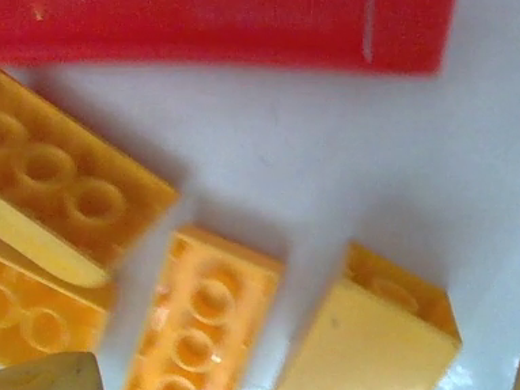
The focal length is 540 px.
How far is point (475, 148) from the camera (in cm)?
14.1
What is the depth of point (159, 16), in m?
0.109
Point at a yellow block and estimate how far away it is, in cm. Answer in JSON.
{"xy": [215, 291], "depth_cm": 15.0}
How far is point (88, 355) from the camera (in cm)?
9.1
